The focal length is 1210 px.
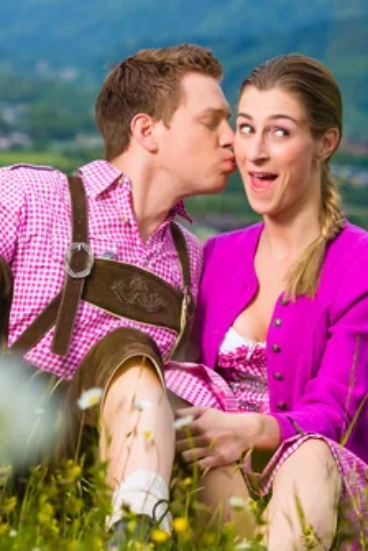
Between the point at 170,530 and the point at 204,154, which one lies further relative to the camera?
the point at 204,154

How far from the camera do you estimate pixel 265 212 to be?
464 centimetres

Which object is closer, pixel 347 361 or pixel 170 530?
pixel 170 530

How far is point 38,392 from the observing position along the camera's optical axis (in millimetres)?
4092

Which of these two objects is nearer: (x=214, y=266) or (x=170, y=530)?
(x=170, y=530)

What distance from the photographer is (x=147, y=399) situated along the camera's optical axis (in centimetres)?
369

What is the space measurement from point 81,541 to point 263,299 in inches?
68.3

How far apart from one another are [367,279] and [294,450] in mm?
760

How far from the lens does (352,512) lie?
12.5ft

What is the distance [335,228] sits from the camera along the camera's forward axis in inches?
182

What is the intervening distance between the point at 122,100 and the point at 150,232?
557 mm

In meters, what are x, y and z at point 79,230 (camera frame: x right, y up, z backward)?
(-0.38, 0.16, -4.40)

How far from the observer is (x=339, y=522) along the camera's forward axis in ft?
12.4

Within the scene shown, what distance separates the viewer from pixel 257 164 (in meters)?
4.54

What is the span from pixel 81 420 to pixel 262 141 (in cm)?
130

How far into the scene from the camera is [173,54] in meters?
4.77

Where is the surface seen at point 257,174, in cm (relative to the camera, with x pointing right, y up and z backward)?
(27, 38, -457)

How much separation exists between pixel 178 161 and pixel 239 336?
71 cm

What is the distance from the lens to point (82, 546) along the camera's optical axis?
9.11ft

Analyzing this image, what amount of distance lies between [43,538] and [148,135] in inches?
80.3

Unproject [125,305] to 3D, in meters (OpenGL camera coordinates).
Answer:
(-0.21, -0.11, -4.35)
